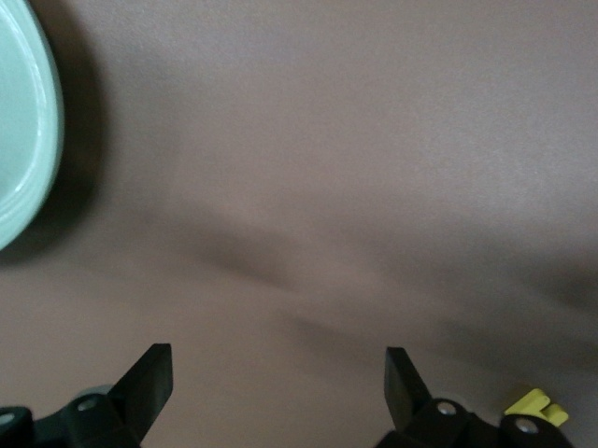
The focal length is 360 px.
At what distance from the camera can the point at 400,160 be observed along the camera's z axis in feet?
0.68

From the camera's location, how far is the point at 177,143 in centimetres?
20.6

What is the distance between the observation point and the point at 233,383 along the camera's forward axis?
25.5 centimetres

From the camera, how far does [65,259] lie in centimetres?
22.8

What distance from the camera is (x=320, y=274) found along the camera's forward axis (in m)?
0.23

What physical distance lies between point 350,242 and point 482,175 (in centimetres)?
8.6

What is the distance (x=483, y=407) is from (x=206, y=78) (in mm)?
286

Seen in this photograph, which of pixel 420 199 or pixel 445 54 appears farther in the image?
pixel 420 199

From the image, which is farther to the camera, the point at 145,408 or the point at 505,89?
the point at 505,89

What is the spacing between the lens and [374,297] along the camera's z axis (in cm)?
23.4

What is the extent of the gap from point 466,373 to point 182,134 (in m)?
0.24

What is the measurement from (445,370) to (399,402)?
144mm

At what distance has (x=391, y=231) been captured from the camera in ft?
0.72

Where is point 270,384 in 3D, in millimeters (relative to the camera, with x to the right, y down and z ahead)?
(-22, 110, 254)

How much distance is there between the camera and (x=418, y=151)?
20.7 centimetres

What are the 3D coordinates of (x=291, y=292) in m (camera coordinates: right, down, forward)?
(-0.006, 0.042, 0.233)

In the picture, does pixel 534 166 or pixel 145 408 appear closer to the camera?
pixel 145 408
